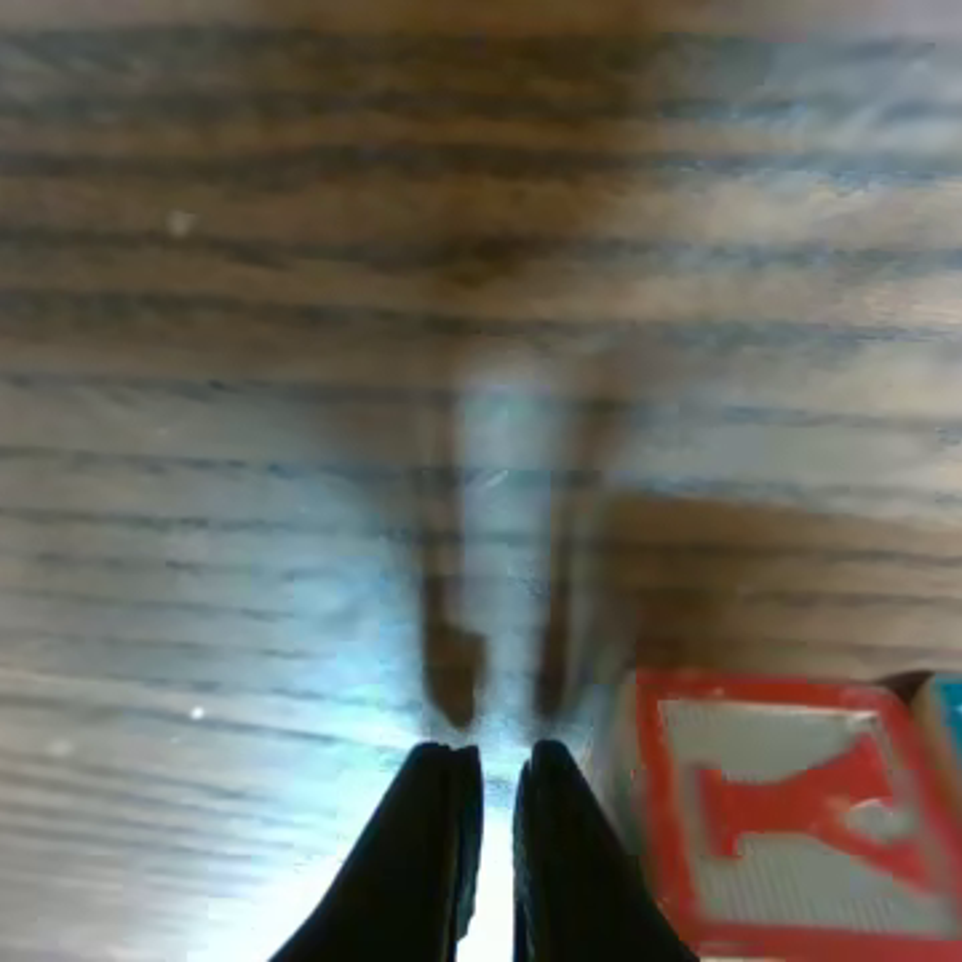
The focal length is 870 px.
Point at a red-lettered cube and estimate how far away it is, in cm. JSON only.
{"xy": [781, 821], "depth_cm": 7.7}
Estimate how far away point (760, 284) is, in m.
0.065
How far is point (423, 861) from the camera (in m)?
0.067
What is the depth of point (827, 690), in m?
0.090
